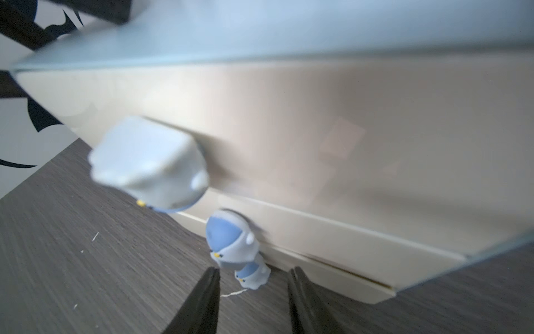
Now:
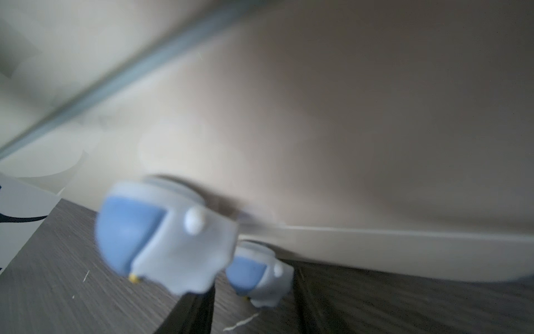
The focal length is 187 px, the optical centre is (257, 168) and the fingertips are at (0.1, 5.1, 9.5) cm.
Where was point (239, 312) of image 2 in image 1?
[233, 286]
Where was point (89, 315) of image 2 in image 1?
[101, 269]
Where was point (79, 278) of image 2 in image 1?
[88, 237]
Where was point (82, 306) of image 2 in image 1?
[93, 260]
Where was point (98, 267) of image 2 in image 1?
[108, 231]
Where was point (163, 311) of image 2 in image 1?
[173, 277]
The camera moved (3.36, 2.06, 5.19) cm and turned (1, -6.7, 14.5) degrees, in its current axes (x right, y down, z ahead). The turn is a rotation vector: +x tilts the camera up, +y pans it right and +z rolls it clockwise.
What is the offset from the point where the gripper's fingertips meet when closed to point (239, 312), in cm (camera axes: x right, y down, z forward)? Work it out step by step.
Match in image 1: (233, 286)
Lens distortion: small
Corrected for the turn = (233, 286) rotated by (-1, 6.7, -14.5) degrees = (286, 290)
Disparity in x = 286 - 239 = 47 px
Pixels from centre = 286 - 257 = 29 px
Depth = (focal length * move right - pixels from centre * move ahead) / disparity = (187 * 3.36 - 29 * 5.19) / 47 = (628.32 - 150.51) / 47 = 477.81 / 47 = 10.2 cm
Right of the camera: about -0.9 cm
Down from the camera: about 7.4 cm
Offset = (right, down, depth) - fingertips = (-0.9, 7.4, 10.2) - (0.1, 5.1, 9.5) = (-1.0, 2.3, 0.7) cm
Between the fingers? no
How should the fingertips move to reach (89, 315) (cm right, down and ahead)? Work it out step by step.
Match in image 1: (101, 269)
Lens distortion: small
Corrected for the turn = (101, 269) rotated by (-1, 6.7, -14.5) degrees = (161, 296)
Disparity in x = 161 - 89 = 72 px
Pixels from centre = 161 - 257 = -96 px
Depth = (focal length * move right - pixels from centre * move ahead) / disparity = (187 * 3.36 - (-96) * 5.19) / 72 = (628.32 - (-498.24)) / 72 = 1126.56 / 72 = 15.6 cm
Right of the camera: about -14.1 cm
Down from the camera: about 11.5 cm
Offset = (right, down, depth) - fingertips = (-14.1, 11.5, 15.6) - (0.1, 5.1, 9.5) = (-14.2, 6.4, 6.1) cm
Between the fingers? no
